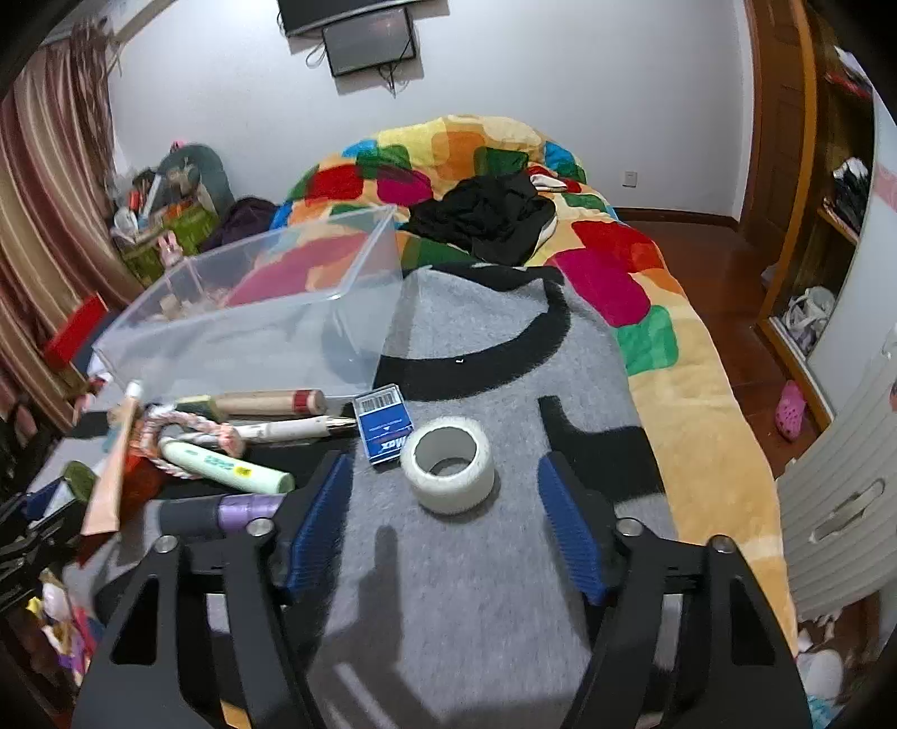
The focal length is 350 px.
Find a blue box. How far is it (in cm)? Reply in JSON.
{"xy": [384, 429], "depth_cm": 17.7}
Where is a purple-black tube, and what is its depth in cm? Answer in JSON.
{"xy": [225, 513], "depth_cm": 12.3}
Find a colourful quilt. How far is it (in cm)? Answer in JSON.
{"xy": [617, 270], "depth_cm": 47.5}
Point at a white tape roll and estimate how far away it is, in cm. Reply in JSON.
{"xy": [449, 463], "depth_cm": 16.4}
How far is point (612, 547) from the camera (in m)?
0.066
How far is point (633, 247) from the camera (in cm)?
51.4
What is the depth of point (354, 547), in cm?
13.5
